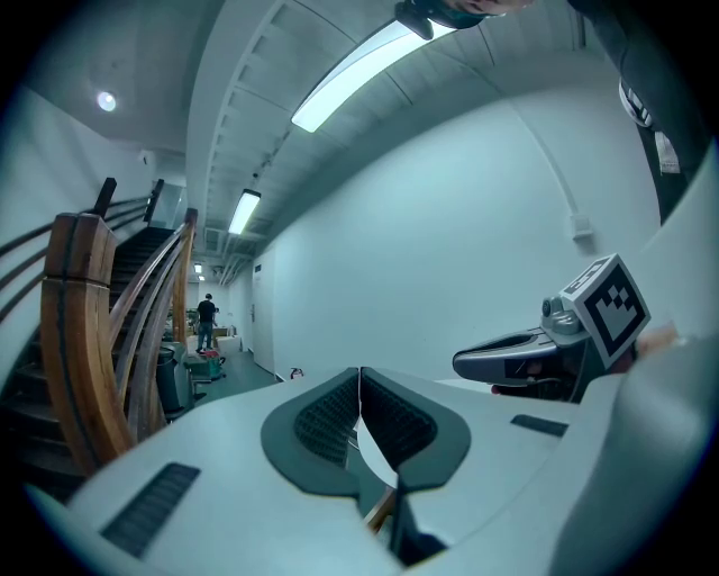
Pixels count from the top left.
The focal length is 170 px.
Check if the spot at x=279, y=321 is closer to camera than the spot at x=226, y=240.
yes

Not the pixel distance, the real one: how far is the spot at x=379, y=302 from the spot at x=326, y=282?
0.60 m

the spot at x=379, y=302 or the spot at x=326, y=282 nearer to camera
the spot at x=379, y=302

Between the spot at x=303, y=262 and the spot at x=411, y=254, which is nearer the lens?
the spot at x=411, y=254

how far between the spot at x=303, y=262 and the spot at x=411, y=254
1.25 m

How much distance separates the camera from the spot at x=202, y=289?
3.88 m

